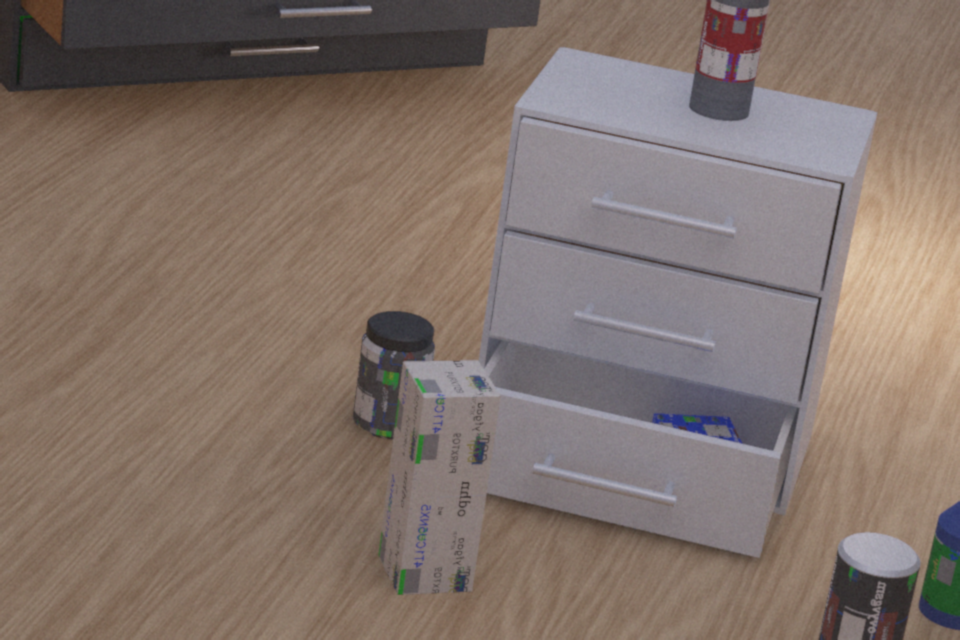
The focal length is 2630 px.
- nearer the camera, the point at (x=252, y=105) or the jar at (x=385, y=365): jar at (x=385, y=365)
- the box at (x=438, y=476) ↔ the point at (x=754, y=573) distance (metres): 0.4
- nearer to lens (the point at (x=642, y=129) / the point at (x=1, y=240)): point at (x=642, y=129)
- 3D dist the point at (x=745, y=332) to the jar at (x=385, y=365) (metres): 0.4
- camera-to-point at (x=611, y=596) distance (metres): 2.4
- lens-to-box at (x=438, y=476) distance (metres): 2.3
